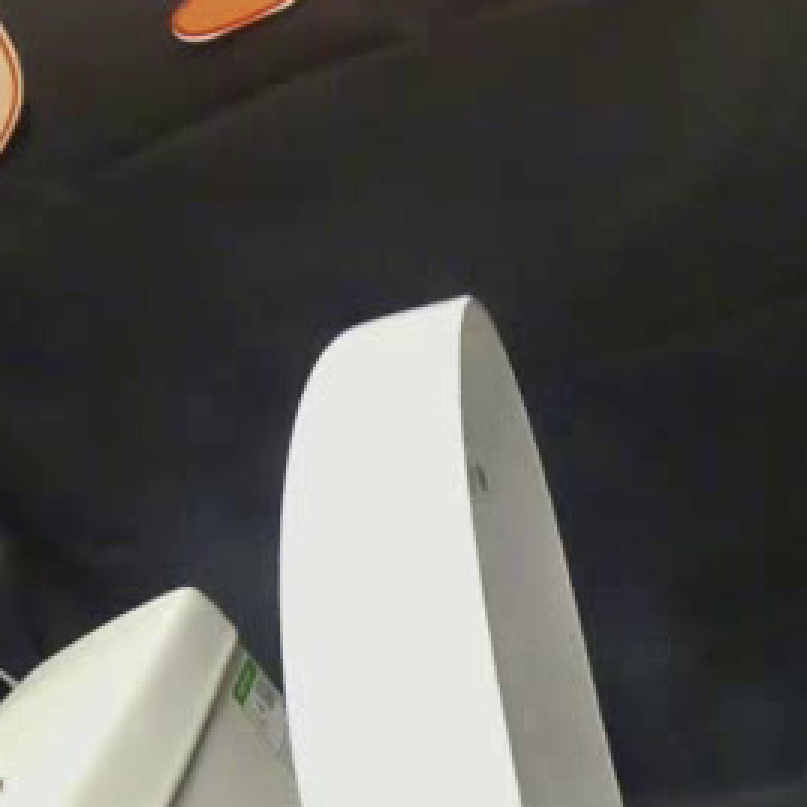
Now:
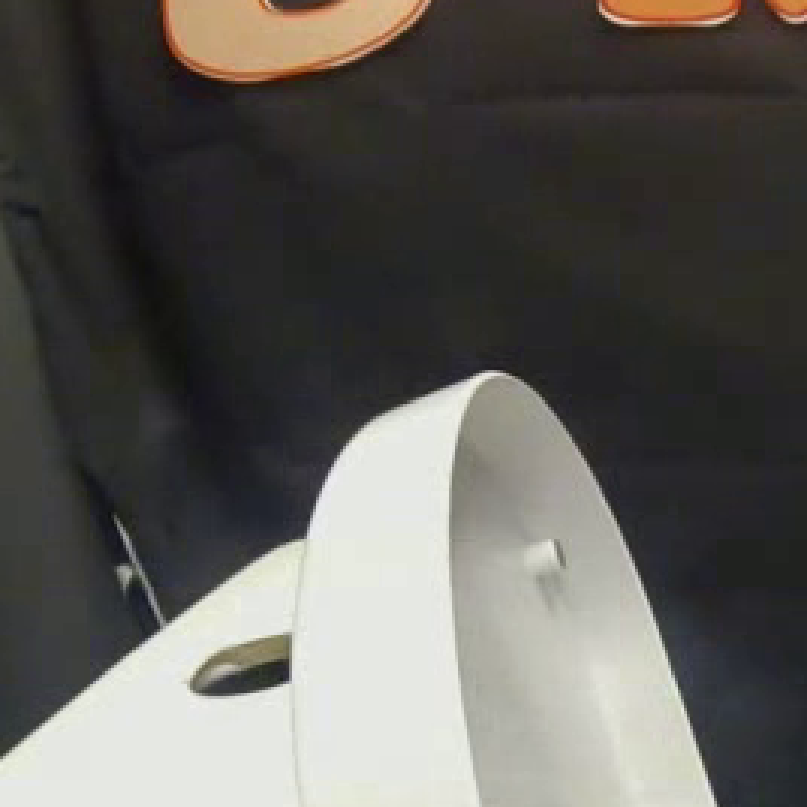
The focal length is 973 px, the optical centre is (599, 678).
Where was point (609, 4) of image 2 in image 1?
[183, 27]
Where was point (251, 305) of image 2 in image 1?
[7, 418]
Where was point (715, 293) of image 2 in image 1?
[401, 250]
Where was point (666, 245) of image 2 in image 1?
[335, 223]
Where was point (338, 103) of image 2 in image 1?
out of view
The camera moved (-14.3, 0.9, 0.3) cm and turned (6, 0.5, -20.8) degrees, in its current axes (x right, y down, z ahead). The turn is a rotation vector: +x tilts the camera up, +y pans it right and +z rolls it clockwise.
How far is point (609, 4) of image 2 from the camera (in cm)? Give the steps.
Same point in image 1: (183, 27)
Lens distortion: too large to triangulate
Estimated depth ≈ 69.3 cm
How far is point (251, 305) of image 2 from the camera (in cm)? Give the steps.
Same point in image 1: (7, 418)
Lens distortion: too large to triangulate
Estimated depth ≈ 91.7 cm
